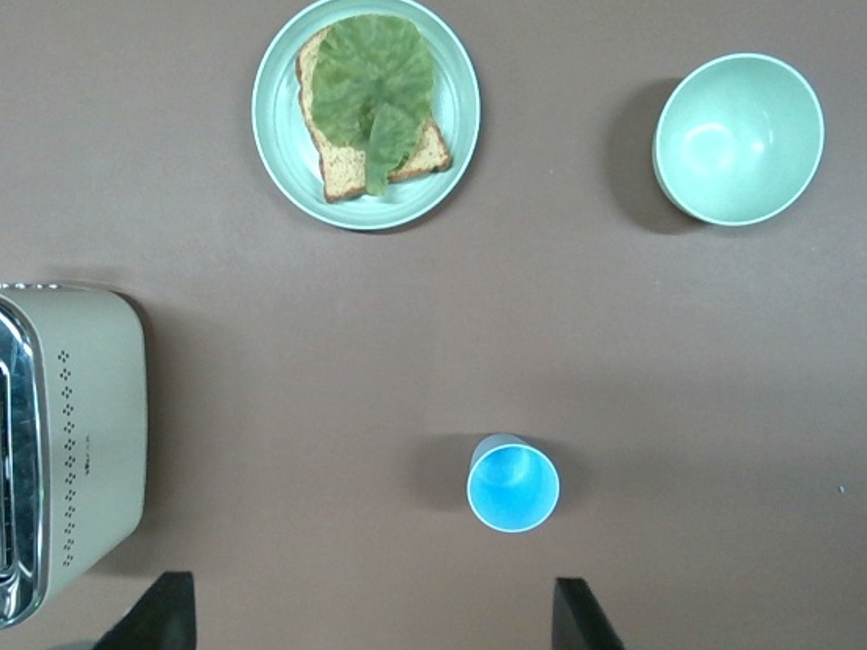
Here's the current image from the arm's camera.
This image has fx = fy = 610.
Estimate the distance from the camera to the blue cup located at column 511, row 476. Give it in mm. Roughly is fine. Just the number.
582

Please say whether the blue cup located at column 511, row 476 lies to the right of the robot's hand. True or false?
True.

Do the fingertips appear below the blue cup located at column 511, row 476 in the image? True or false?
True.

